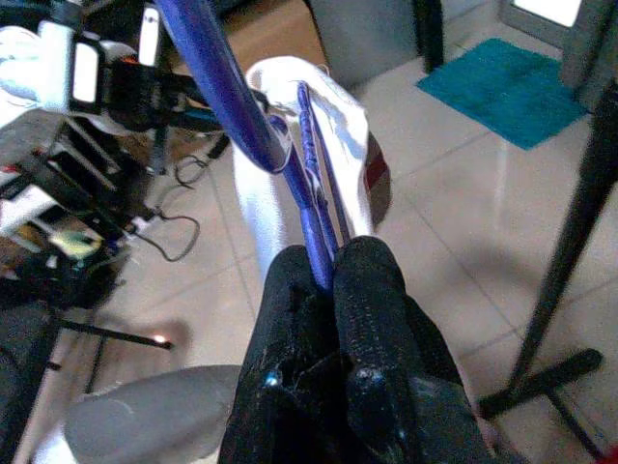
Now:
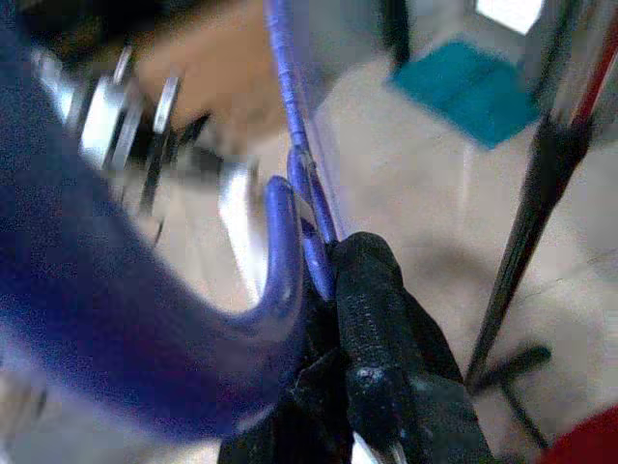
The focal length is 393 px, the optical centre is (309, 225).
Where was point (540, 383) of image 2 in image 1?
[589, 390]
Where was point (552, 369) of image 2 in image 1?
[603, 376]
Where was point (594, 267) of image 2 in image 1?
out of view
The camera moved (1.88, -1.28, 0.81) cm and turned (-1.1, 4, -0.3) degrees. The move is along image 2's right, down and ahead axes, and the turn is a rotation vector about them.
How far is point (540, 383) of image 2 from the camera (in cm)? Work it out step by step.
Match in image 1: (589, 390)
Lens distortion: small
Without the rotation = (589, 390) rotated by (1.1, -4, 0.3) degrees = (547, 375)
Disparity in y = 375 - 383 = -8 px, too small to triangulate
Depth: about 82.1 cm
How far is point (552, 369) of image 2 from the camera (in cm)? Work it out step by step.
Match in image 1: (603, 376)
Lens distortion: small
Without the rotation = (603, 376) rotated by (1.1, -4, 0.3) degrees = (560, 362)
Disparity in x = 560 - 552 = 8 px, too small to triangulate
Depth: about 83.0 cm
